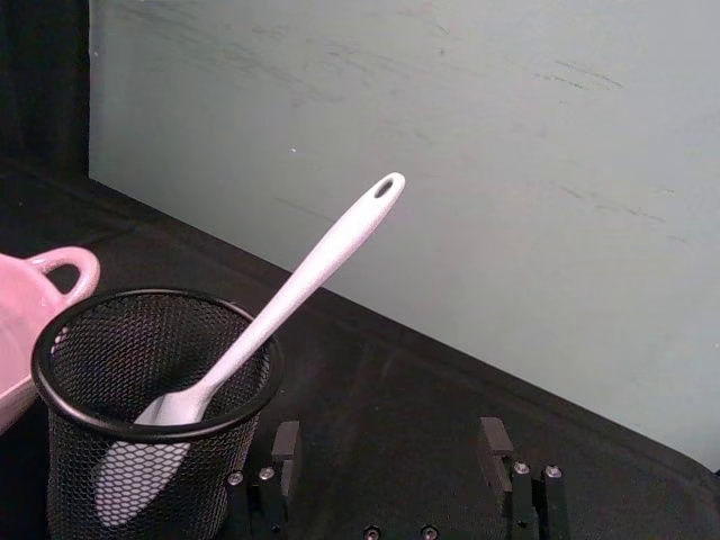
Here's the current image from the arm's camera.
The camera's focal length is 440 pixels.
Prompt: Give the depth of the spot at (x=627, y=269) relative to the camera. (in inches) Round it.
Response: I'd estimate 26 inches.

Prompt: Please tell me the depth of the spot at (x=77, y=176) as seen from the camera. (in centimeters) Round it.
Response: Around 49 centimeters.

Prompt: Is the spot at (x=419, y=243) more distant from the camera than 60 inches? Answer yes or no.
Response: no

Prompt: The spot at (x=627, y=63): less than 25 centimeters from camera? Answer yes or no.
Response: no

